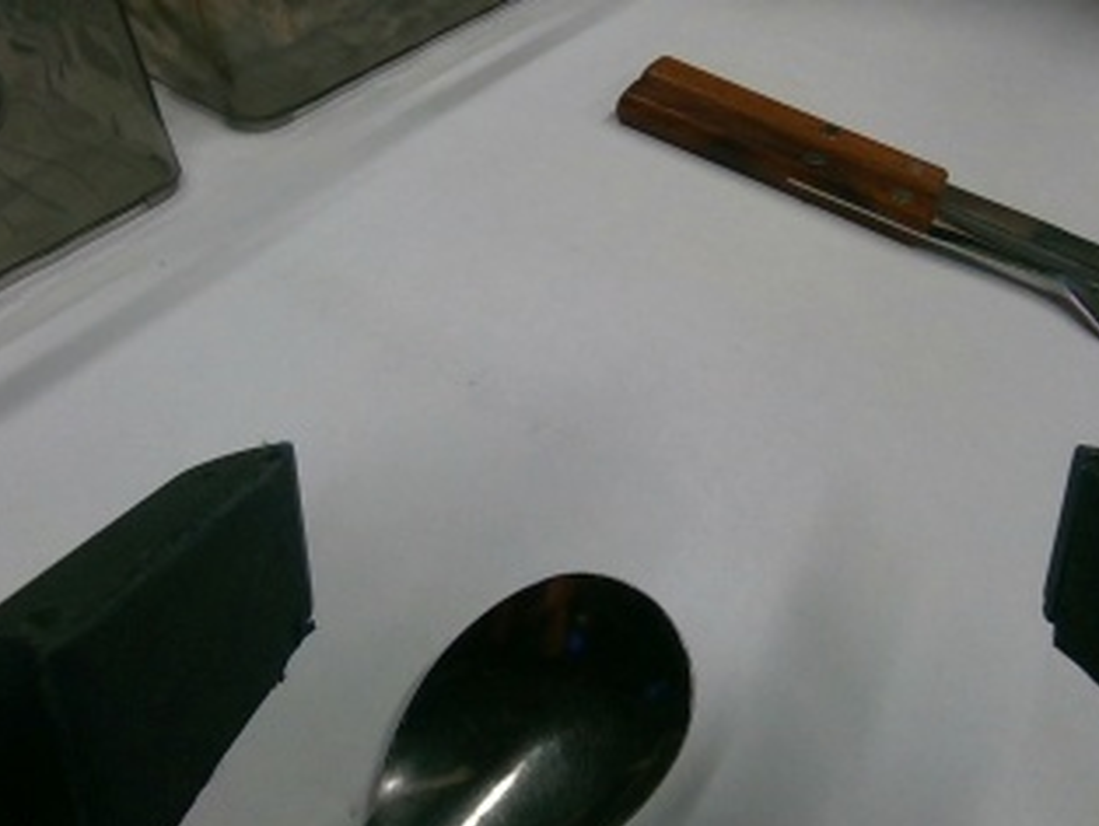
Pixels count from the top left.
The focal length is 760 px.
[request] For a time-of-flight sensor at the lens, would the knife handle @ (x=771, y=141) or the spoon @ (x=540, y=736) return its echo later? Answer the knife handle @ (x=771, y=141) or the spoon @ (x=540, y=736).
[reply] the knife handle
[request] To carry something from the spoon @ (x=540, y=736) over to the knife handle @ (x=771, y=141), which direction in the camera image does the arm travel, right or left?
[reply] right
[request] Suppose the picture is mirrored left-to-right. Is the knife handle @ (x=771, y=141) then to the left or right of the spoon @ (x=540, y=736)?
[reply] left
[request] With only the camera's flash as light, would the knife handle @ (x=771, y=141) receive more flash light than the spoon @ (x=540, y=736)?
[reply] no
